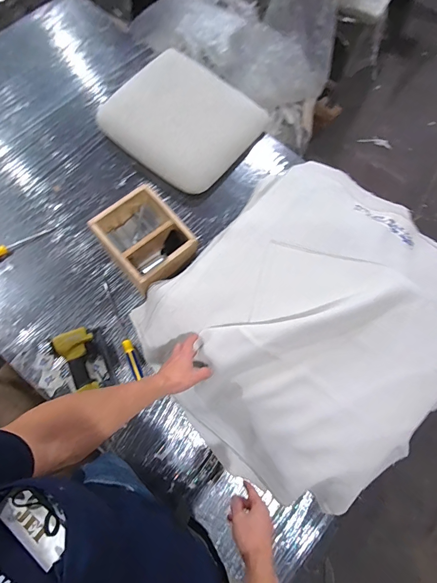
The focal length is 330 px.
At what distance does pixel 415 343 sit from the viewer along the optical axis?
27.87 inches

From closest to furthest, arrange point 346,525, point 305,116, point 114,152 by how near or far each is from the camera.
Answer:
point 114,152, point 346,525, point 305,116

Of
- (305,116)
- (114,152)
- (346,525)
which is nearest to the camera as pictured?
(114,152)

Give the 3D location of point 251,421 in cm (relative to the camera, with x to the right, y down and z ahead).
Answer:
(7.4, 28.7, 72.6)

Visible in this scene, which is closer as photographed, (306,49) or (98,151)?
(98,151)

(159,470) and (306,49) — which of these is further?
(306,49)

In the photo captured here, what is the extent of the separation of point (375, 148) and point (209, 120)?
1542 mm

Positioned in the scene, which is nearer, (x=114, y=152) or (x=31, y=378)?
(x=31, y=378)

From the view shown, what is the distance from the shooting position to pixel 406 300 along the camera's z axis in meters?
0.725

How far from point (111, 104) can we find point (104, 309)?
0.639 metres

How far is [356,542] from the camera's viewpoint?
1508mm

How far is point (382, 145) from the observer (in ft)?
6.822

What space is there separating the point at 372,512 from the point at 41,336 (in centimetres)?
163.7

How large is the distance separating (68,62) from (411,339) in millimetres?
1351

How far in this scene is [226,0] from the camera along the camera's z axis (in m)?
1.687

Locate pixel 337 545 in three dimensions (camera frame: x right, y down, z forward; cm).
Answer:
(55.1, 117.4, 152.2)

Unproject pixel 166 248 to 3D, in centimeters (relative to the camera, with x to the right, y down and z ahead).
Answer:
(-14.5, -12.0, 92.3)

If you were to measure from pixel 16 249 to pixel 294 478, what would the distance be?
3.020ft

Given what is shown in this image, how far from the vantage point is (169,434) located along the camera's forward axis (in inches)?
32.67

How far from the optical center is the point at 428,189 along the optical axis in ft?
6.560

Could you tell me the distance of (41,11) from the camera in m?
1.171

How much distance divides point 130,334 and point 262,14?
1.778 meters

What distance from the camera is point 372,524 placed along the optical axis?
1516 mm
